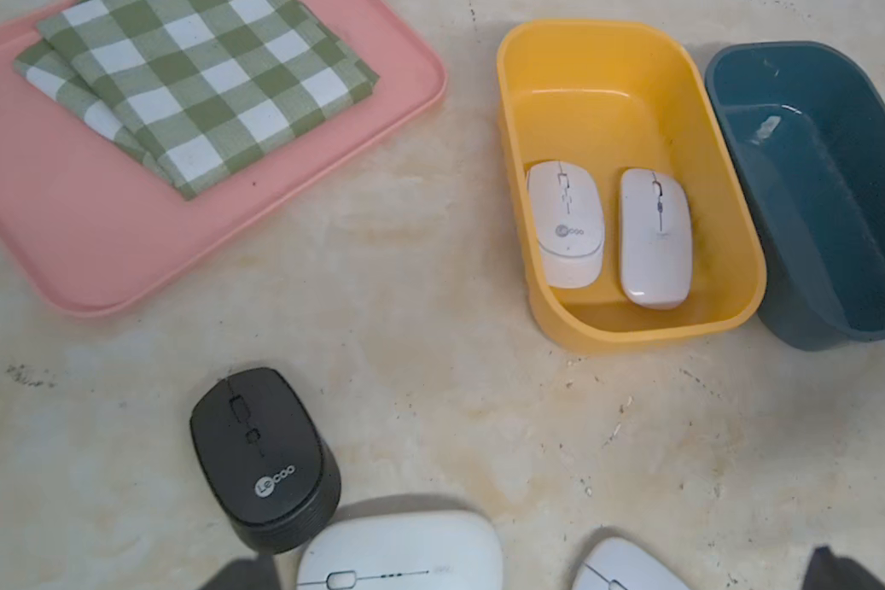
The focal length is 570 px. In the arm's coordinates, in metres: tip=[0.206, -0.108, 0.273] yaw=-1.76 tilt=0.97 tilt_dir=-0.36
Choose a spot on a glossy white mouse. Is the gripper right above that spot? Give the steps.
Glossy white mouse: pixel (399, 577)
Where the gripper would land: (414, 568)
Error right in the image ~ -0.007 m
Error up in the image ~ -0.004 m
Image right, in the arm's axes = (cos(yaw), sin(yaw)) = (cos(-1.76), sin(-1.76)) = (-0.188, -0.982)
Image up, in the arm's axes = (-sin(yaw), cos(yaw)) = (0.982, -0.188)
Move = error right * image right + error up * image up = -0.007 * (-0.188, -0.982) + (-0.004) * (0.982, -0.188) = (-0.003, 0.008) m
Target = tip + move = (0.206, -0.108) + (-0.003, 0.008) = (0.203, -0.100) m
Distance to move = sqrt((-0.003)**2 + 0.008**2) = 0.009 m
Lined up (within 0.02 m)? 0.009 < 0.02, so yes
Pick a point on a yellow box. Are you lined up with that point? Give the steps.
Yellow box: pixel (604, 104)
Where the gripper would land: (414, 568)
Error right in the image ~ 0.133 m
Error up in the image ~ 0.324 m
Image right, in the arm's axes = (cos(yaw), sin(yaw)) = (cos(-1.76), sin(-1.76)) = (-0.188, -0.982)
Image up, in the arm's axes = (-sin(yaw), cos(yaw)) = (0.982, -0.188)
Move = error right * image right + error up * image up = 0.133 * (-0.188, -0.982) + 0.324 * (0.982, -0.188) = (0.293, -0.192) m
Target = tip + move = (0.206, -0.108) + (0.293, -0.192) = (0.499, -0.300) m
Distance to move = sqrt(0.293**2 + (-0.192)**2) = 0.350 m
Lined up (within 0.02 m)? 0.350 >= 0.02, so no
